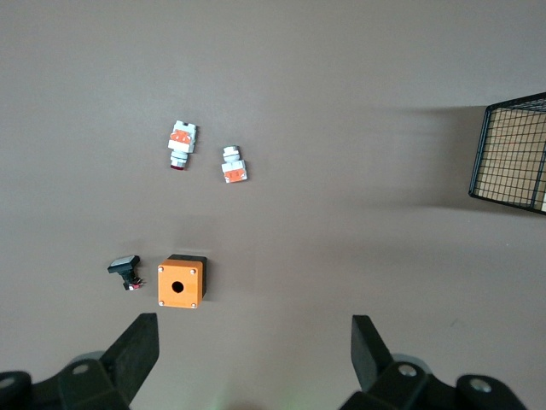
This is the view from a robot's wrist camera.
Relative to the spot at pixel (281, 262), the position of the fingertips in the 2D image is lower.
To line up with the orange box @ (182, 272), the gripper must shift left.
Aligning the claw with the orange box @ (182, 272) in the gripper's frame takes 15.2 cm to the left and 8.6 cm down.
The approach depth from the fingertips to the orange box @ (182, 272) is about 40.7 cm.
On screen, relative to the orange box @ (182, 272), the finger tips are lower.
